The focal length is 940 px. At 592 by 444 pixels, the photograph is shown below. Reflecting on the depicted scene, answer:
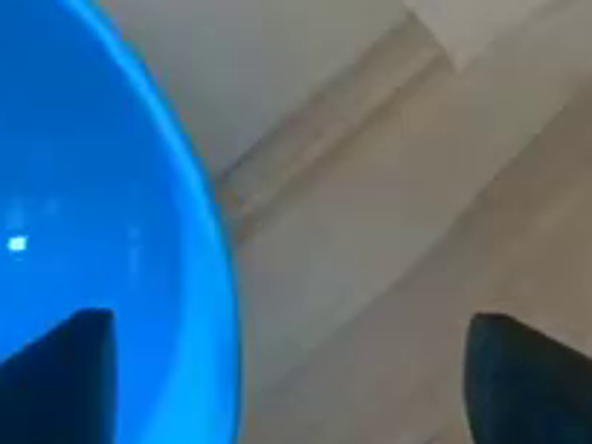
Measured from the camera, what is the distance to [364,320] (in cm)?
16.1

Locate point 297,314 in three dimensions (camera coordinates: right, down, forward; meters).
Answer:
(0.000, 0.016, 0.161)

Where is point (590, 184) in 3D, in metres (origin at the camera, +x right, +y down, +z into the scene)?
(0.046, -0.006, 0.153)

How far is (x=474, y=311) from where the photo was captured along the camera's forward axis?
160 mm

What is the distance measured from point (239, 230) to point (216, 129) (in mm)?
18

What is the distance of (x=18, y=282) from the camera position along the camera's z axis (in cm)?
15.8

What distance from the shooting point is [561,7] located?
0.146 m

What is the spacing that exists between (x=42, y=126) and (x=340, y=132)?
1.90 inches

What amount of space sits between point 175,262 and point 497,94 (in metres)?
0.058

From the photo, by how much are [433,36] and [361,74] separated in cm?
1.2

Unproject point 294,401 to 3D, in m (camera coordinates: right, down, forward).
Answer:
(-0.001, 0.031, 0.166)

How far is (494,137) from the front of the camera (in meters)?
0.152

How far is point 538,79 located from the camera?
14.9 centimetres

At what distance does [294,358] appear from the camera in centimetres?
16.3

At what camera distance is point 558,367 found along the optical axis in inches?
3.67

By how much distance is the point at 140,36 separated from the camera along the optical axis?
0.148m
